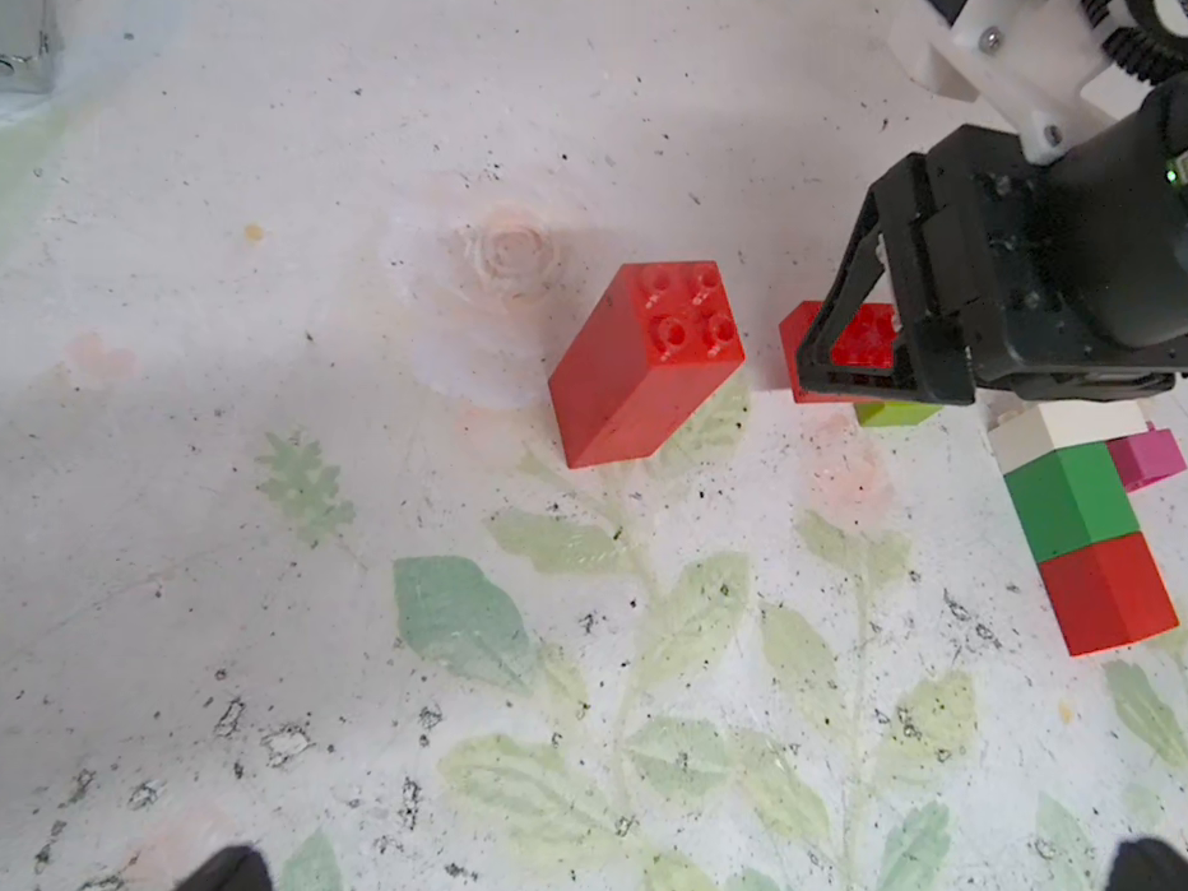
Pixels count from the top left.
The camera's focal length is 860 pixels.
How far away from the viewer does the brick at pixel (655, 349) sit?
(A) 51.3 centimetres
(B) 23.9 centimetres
B

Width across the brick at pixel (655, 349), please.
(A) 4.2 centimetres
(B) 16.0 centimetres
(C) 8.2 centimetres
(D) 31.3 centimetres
A

